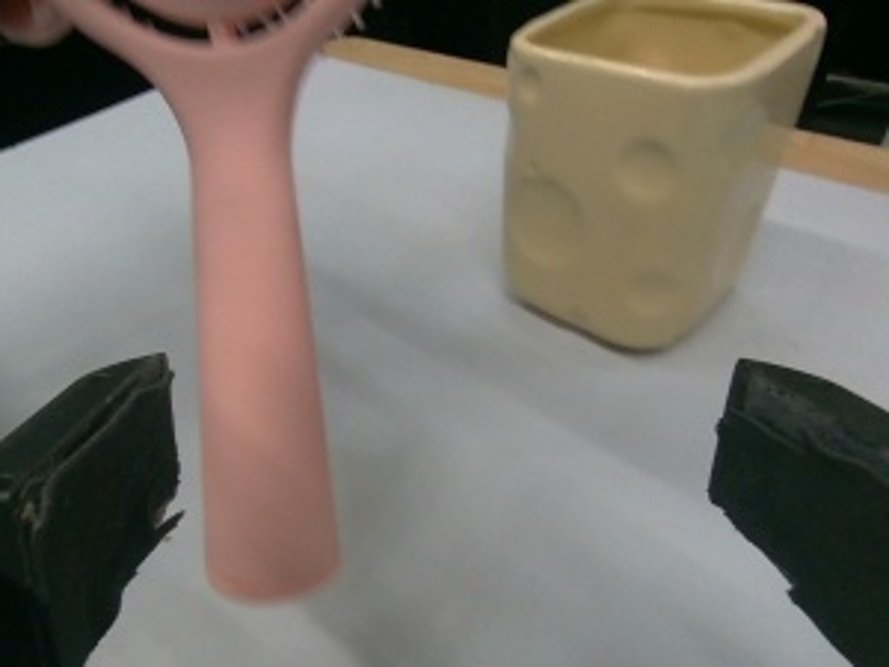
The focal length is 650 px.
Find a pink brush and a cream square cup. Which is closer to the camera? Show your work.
Pink brush: pixel (220, 51), depth ≈ 11.3 cm
Cream square cup: pixel (656, 81), depth ≈ 18.6 cm
Depths: 11.3 < 18.6
Closer to the camera: pink brush
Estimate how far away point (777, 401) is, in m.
0.080
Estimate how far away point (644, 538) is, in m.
0.201
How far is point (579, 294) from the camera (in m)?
0.251
